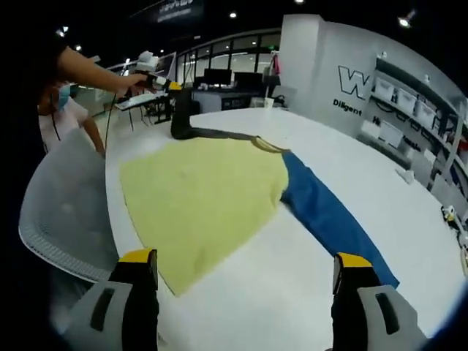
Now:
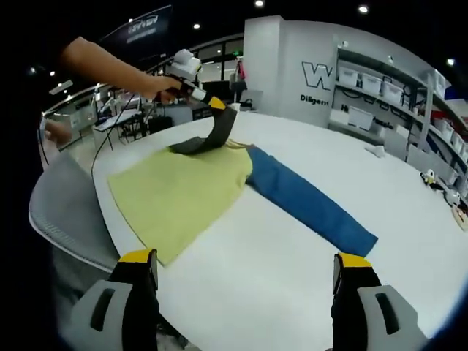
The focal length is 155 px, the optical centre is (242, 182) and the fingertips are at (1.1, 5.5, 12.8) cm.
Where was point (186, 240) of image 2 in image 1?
[205, 267]
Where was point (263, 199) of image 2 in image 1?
[298, 224]
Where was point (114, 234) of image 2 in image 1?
[116, 235]
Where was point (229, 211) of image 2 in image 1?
[259, 235]
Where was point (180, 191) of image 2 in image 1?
[202, 196]
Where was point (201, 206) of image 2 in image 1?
[226, 222]
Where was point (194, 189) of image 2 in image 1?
[219, 197]
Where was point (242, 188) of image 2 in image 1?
[276, 205]
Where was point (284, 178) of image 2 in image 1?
[321, 198]
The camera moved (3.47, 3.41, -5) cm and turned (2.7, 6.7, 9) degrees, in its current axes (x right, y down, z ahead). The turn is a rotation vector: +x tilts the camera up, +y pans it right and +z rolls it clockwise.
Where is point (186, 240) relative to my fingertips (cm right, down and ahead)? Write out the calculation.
Match in image 1: (205, 267)
Lens distortion: too large to triangulate
Depth by eye ≈ 21.2 cm
Right of the camera ≈ -8.4 cm
Down from the camera ≈ 8.8 cm
Offset = (right, down, depth) - fingertips = (-8.4, 8.8, 21.2) - (1.1, 5.5, 12.8) = (-9.5, 3.3, 8.4) cm
Would the fingertips close on that exact spot? no
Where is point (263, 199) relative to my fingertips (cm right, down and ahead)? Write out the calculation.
Match in image 1: (298, 224)
Lens distortion: small
Without the rotation = (298, 224) rotated by (-2.7, -6.7, -9) degrees = (285, 223)
Shift in y = 223 - 199 = 24 px
Pixels from centre = 223 - 182 = 41 px
Depth = (focal length × move down - pixels from centre × move ahead) / shift = (155 × 3.41 - 41 × (-5)) / 24 = (528.55 - (-205)) / 24 = 733.55 / 24 = 30.6 cm
Right of the camera = (x - centre x) × depth / focal length = (263 - 242) × 30.6 / 155 = 4.1 cm
Down from the camera = (y - centre y) × depth / focal length = (199 - 182) × 30.6 / 155 = 3.4 cm
Offset = (right, down, depth) - fingertips = (4.1, 3.4, 30.6) - (1.1, 5.5, 12.8) = (3.0, -2.1, 17.8) cm
Would the fingertips close on that exact spot? no
